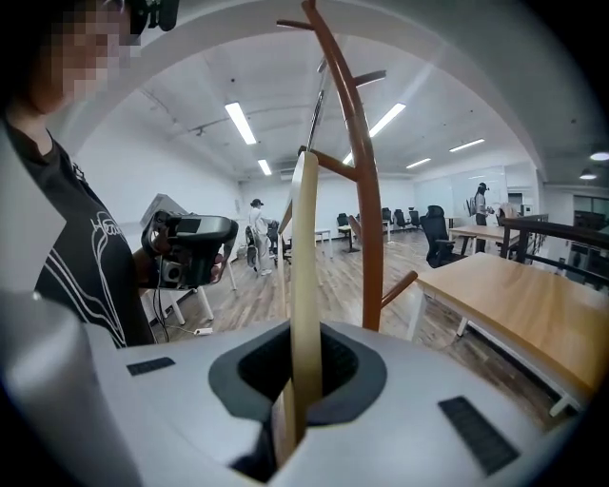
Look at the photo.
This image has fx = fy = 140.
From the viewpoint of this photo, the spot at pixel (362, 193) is 0.18 m away.
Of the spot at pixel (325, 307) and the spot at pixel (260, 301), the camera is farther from the spot at pixel (260, 301).
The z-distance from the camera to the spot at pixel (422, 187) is 4.65 m.
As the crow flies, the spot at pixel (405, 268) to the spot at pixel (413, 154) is 4.87 m.
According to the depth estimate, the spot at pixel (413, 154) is 4.11 m from the camera.
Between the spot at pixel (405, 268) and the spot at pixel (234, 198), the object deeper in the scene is the spot at pixel (234, 198).
